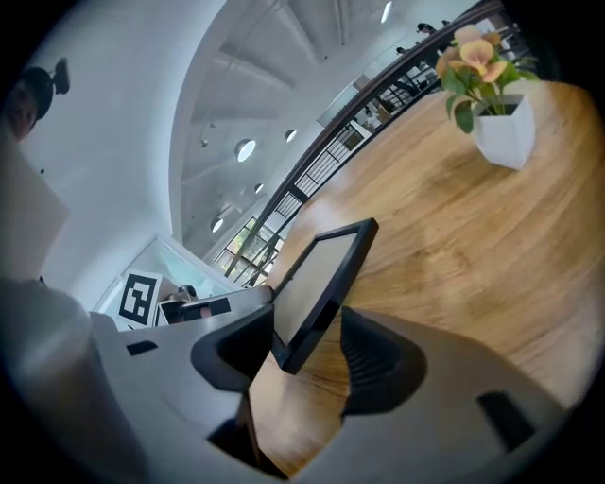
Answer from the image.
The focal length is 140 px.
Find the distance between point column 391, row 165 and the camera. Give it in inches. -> The camera is 11.7 inches from point column 391, row 165.
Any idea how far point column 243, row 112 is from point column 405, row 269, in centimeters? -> It's about 458.7 centimeters.
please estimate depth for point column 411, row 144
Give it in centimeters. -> Somewhere near 27.4 centimeters.
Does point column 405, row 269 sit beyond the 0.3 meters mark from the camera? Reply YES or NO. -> NO
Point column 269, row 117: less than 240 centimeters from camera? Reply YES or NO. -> NO
